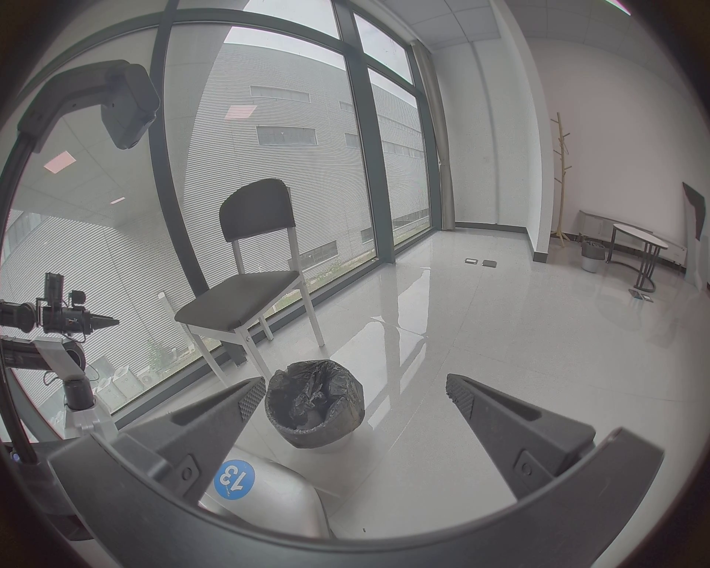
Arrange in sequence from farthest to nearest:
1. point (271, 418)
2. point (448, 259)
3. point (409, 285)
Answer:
point (448, 259) → point (409, 285) → point (271, 418)

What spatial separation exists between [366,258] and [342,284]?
43.0 centimetres

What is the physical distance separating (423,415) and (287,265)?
1091 millimetres

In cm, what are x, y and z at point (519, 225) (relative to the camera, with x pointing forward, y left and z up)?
(217.2, -240.0, 85.3)

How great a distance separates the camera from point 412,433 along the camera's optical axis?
501mm

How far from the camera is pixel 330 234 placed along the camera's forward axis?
1416 millimetres

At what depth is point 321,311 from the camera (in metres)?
1.253

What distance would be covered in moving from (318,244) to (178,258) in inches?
35.26

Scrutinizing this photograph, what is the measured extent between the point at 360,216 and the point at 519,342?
145.7 centimetres

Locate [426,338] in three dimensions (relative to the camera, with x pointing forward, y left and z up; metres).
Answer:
(0.883, -0.352, -0.266)

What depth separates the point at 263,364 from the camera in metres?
0.533

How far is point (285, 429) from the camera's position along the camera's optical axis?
0.358 metres

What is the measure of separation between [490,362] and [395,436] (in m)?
0.495

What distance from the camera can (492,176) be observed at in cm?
212.7

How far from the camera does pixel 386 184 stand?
154.2 cm

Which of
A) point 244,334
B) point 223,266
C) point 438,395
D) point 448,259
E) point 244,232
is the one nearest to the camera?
point 244,334

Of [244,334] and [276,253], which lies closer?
[244,334]

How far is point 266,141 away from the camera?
911 mm

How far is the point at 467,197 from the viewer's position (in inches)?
96.60

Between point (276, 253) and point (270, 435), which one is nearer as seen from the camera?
point (270, 435)

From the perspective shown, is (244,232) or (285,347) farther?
(285,347)

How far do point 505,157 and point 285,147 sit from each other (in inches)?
109.96

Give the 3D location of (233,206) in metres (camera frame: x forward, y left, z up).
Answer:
(0.693, 0.512, 0.324)
